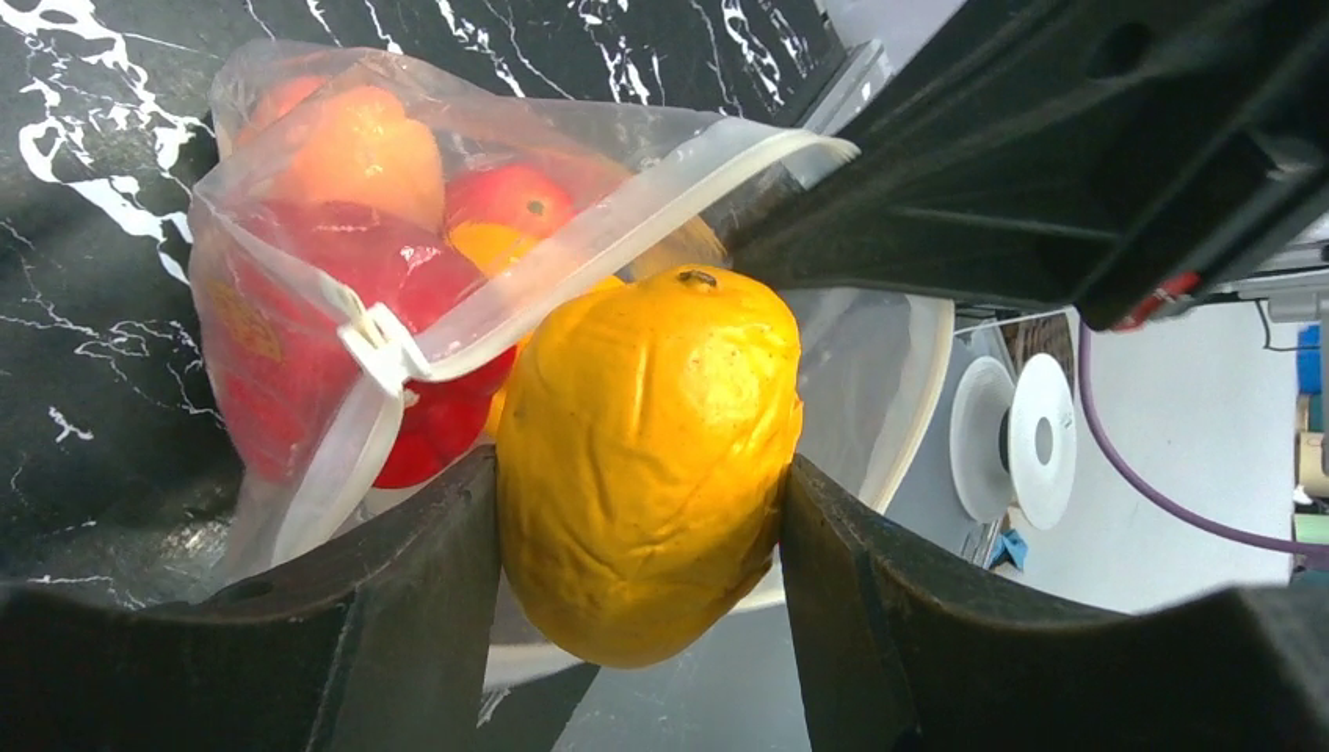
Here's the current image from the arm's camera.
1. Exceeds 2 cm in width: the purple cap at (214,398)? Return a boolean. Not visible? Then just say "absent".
absent
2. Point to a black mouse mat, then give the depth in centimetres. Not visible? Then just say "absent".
absent
